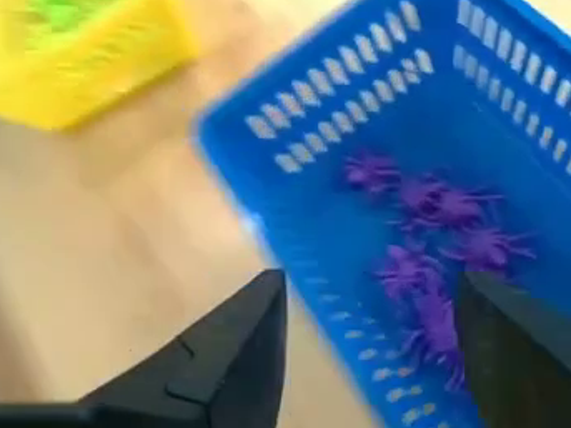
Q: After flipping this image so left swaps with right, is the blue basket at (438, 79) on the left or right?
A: left
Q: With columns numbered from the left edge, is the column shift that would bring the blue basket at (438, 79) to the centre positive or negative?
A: negative
